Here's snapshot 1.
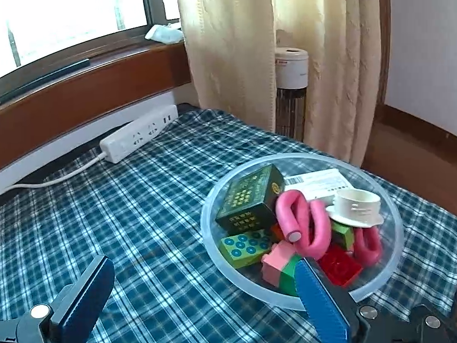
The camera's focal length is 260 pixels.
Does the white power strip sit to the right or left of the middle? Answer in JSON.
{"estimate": "left"}

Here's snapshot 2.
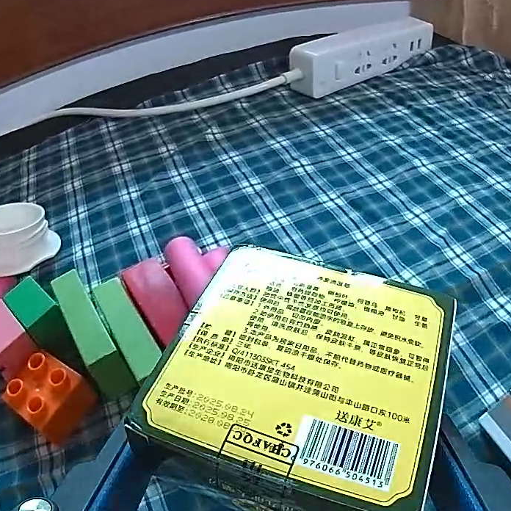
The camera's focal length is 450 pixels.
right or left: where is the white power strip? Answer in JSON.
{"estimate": "right"}

